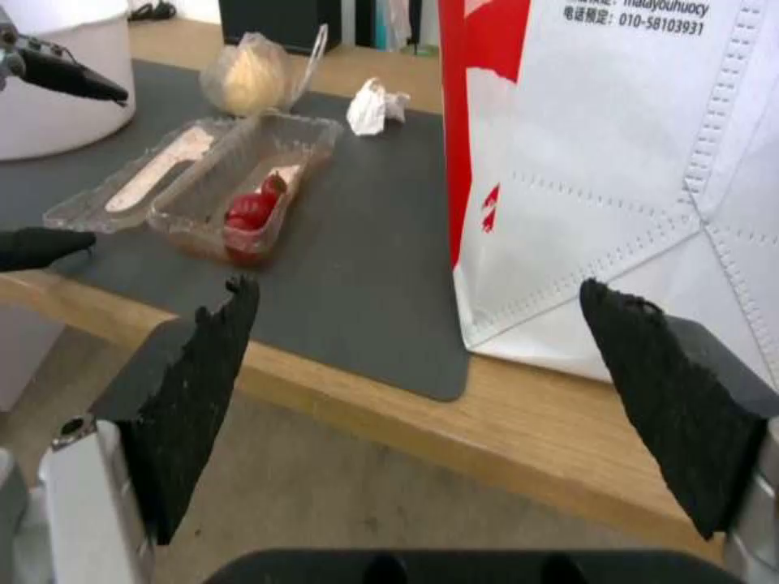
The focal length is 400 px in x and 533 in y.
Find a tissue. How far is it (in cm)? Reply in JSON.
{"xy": [374, 106], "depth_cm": 48.7}
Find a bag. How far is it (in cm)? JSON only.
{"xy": [613, 124], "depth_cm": 19.6}
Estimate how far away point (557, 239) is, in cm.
22.5
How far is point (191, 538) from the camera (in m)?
0.92
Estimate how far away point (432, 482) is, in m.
1.04
